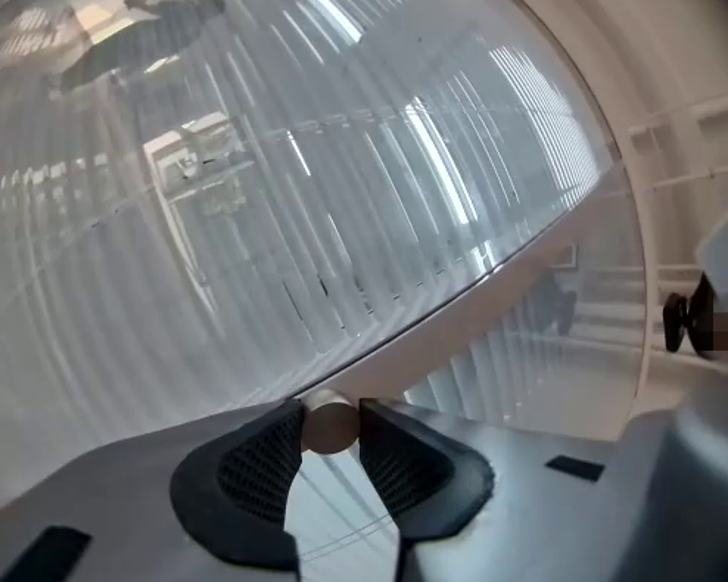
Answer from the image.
**I want to know how far the blind wand located at (332, 426) is from the camera.
A. 5.5 inches
B. 1.5 inches
C. 10.4 inches
D. 2.9 inches**
D.

**Tell me the distance between the camera and pixel (522, 380).
A. 8.1 inches
B. 31.8 inches
C. 16.1 inches**
A.

**Guess how far pixel (501, 344) is from the lens.
A. 7.4 inches
B. 5.1 inches**
A.

**Pixel (296, 103) or pixel (263, 489): which one is nearer the camera?
A. pixel (263, 489)
B. pixel (296, 103)**
A.

**From where this photo was taken, how far away is pixel (478, 414)?
A. 7.1 inches
B. 4.0 inches**
A.

**Tell me how far it is between pixel (478, 414) and the blind wand located at (332, 426).
A. 6.6 inches
B. 12.8 inches**
A.

**Need the closer of pixel (370, 461) and pixel (302, 111) to the camera.
A. pixel (302, 111)
B. pixel (370, 461)**
B.

